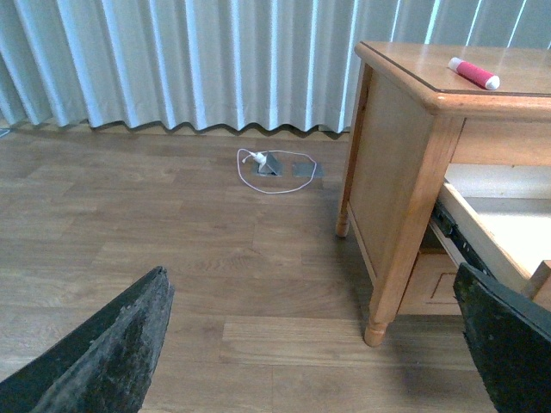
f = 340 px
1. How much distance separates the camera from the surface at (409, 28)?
133.3 centimeters
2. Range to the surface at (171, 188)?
119.9 centimeters
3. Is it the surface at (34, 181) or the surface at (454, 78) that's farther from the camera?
the surface at (34, 181)
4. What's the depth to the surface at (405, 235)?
50.8 centimeters
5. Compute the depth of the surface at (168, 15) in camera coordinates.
134.9 centimeters
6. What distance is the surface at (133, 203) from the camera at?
111.3 centimeters
